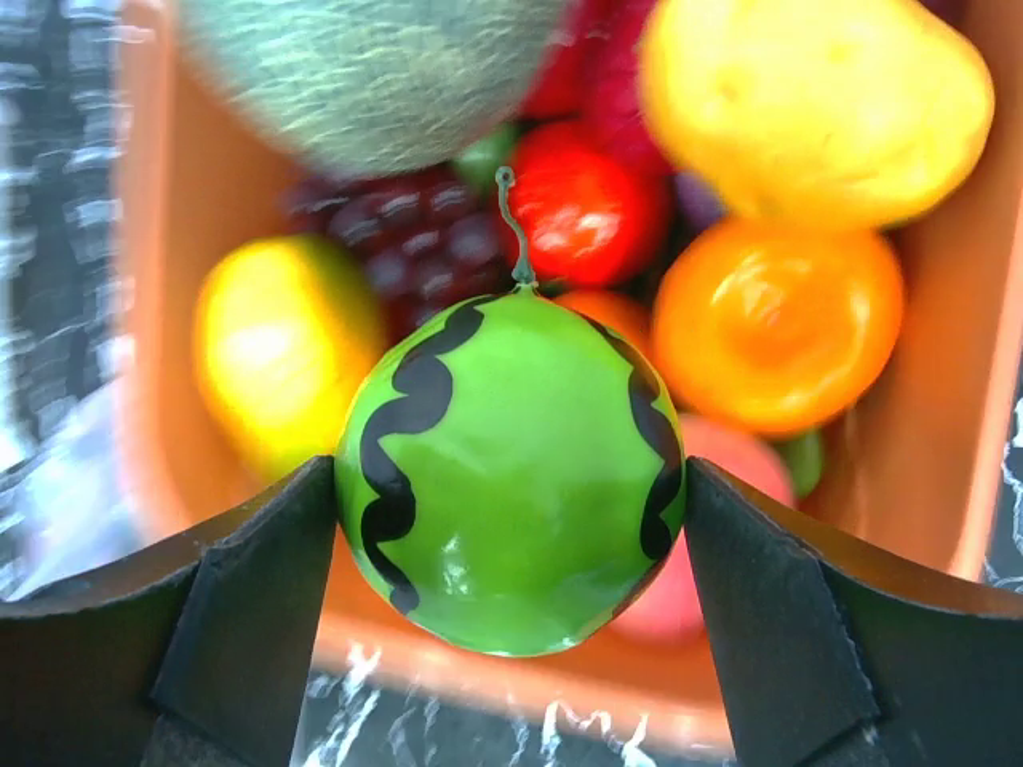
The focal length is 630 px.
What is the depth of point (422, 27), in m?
0.164
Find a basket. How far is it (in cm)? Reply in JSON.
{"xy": [943, 400], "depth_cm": 18.5}
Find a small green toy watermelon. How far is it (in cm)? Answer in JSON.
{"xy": [512, 472], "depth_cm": 11.3}
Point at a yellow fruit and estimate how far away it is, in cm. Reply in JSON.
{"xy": [808, 88], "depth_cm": 15.2}
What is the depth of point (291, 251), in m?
0.227
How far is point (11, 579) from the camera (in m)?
0.484
